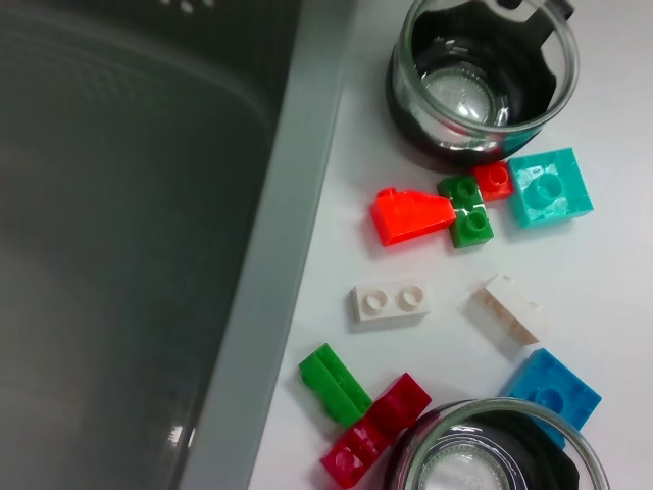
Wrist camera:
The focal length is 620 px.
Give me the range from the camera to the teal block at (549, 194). 0.288 m
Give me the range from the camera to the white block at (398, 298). 0.267 m
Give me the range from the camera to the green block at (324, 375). 0.251 m
